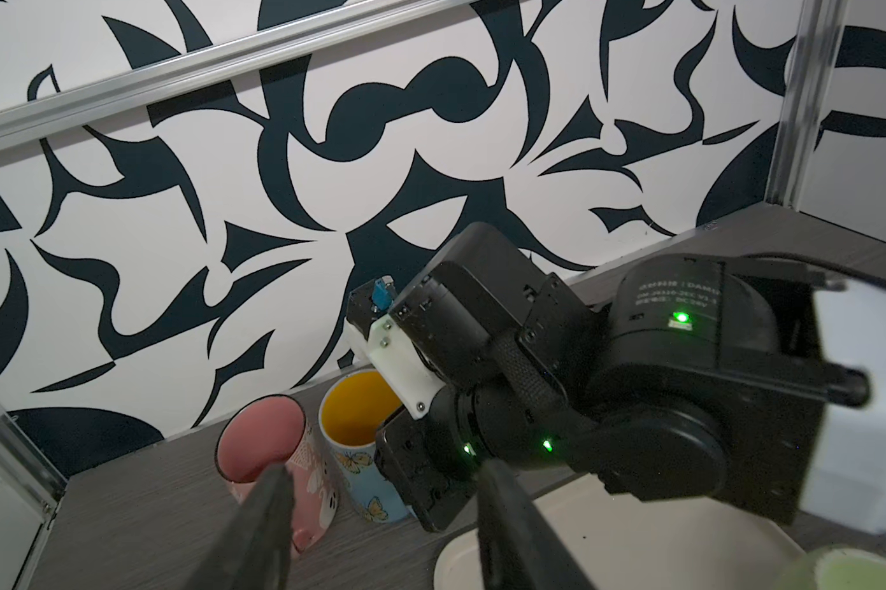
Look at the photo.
1. Suppose a robot must pull the cream plastic tray at 686,561, not push it, so it ends up further off-centre in the image. Which side of the cream plastic tray at 686,561 should the gripper hold, left or right?
right
2. Would the NumPy slice img[:, img.shape[1] // 2:] include the part of the cream plastic tray at 686,561?
yes
